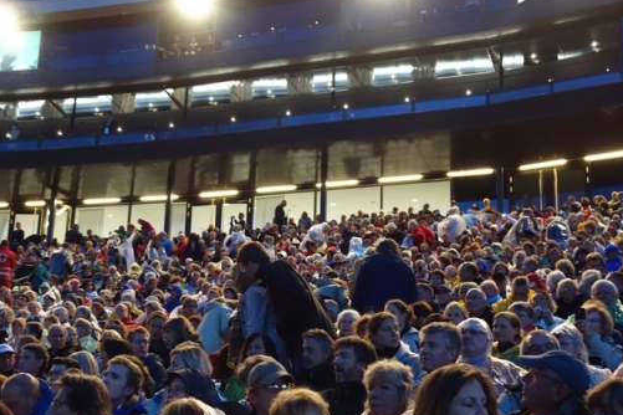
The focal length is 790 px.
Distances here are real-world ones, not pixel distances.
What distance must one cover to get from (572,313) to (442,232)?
8459mm

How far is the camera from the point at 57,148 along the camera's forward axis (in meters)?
27.4

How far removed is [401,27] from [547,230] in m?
12.0

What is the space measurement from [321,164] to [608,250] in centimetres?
1506

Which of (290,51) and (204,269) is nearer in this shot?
(204,269)

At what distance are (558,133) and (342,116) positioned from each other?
6507 millimetres

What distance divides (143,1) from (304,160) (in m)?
9.48

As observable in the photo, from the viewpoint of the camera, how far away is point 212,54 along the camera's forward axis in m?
27.4

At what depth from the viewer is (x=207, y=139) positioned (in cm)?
2594

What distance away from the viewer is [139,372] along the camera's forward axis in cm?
552

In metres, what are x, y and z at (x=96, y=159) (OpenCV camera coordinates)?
(-7.38, -1.64, 26.77)

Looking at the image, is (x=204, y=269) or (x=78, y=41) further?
(x=78, y=41)

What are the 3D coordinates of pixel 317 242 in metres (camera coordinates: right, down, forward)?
(0.15, 0.89, 19.60)

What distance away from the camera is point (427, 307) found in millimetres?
8563

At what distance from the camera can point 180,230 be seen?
29595 millimetres

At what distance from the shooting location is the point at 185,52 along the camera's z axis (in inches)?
1126

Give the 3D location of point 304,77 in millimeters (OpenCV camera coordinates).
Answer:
(-265, -4383, 26844)

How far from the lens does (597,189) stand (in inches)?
945

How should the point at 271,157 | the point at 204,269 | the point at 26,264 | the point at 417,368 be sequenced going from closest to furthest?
the point at 417,368
the point at 204,269
the point at 26,264
the point at 271,157

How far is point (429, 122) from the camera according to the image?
2345cm

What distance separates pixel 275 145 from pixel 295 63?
10.7ft

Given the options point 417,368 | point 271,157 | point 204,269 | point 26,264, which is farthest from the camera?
point 271,157

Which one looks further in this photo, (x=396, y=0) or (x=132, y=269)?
(x=396, y=0)
